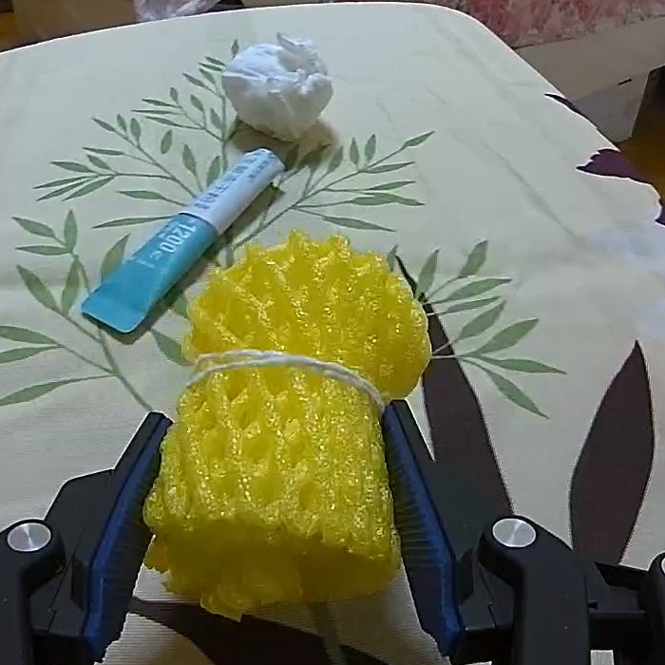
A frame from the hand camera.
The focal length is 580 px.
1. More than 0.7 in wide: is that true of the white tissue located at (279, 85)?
yes
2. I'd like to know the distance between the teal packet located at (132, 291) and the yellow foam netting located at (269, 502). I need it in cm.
11.5 cm
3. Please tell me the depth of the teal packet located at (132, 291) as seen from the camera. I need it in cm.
18.6 cm
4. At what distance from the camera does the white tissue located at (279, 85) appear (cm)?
23.2 cm
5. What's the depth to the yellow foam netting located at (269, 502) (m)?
0.084 m
